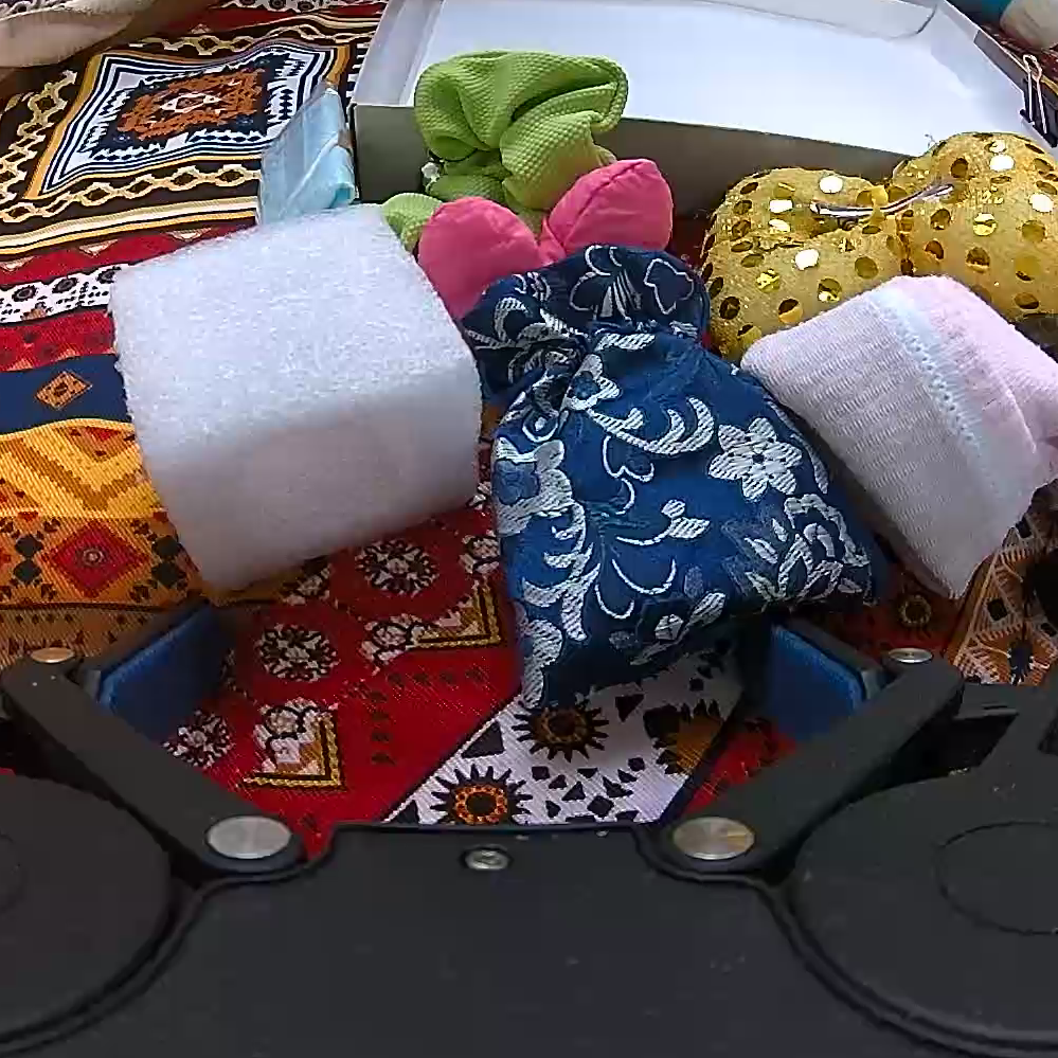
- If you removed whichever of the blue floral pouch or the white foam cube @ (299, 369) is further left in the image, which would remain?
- The blue floral pouch
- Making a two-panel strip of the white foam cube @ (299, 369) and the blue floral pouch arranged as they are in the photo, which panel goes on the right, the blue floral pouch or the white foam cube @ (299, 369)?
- The blue floral pouch
